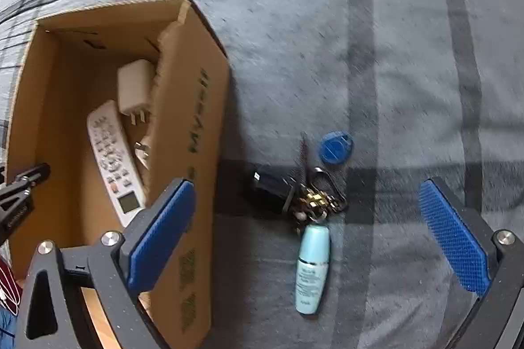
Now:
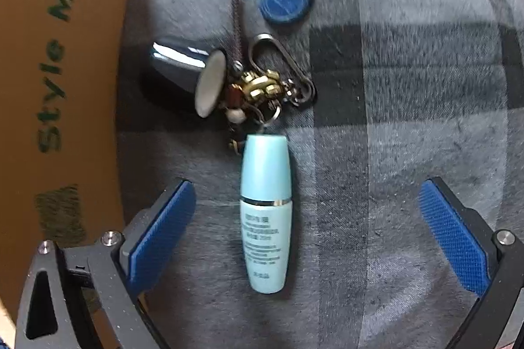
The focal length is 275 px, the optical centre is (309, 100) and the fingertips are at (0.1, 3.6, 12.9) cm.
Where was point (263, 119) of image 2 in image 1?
[315, 217]
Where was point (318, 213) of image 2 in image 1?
[341, 270]
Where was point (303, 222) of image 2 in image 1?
[332, 274]
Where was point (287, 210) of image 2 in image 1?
[324, 268]
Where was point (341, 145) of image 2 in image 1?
[358, 234]
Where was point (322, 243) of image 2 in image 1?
[341, 287]
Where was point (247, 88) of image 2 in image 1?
[308, 200]
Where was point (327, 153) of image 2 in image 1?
[350, 238]
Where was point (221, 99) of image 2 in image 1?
[291, 205]
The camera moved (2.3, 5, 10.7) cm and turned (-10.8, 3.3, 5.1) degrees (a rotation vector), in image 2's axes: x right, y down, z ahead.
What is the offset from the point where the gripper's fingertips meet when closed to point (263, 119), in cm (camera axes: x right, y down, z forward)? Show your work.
Match in image 1: (315, 217)
Lens distortion: small
Corrected for the turn = (315, 217) rotated by (10.8, -3.3, -5.1) degrees = (307, 159)
Parallax in x = 307 - 263 = 44 px
Pixels from centre = 307 - 309 = -2 px
Depth = (focal length · move right - pixels from centre · move ahead) / parallax = (275 · 2.3 - (-2) · 10.7) / 44 = (632.5 - (-21.4)) / 44 = 653.9 / 44 = 14.9 cm
Right of the camera = (x - centre x) · depth / focal length = (263 - 309) · 14.9 / 275 = -2.5 cm
Down from the camera = (y - centre y) · depth / focal length = (119 - 100) · 14.9 / 275 = 1.0 cm
Offset = (right, down, depth) - fingertips = (-2.5, 1.0, 14.9) - (0.1, 3.6, 12.9) = (-2.6, -2.6, 2.0) cm
Would the fingertips close on that exact spot? no
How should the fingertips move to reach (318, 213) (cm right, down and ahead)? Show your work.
Match in image 1: (341, 270)
Lens distortion: too large to triangulate
Depth ≈ 13.8 cm
Right of the camera ≈ 0.5 cm
Down from the camera ≈ 6.0 cm
Offset = (right, down, depth) - fingertips = (0.5, 6.0, 13.8) - (0.1, 3.6, 12.9) = (0.4, 2.4, 0.9) cm
Would the fingertips close on that exact spot? no
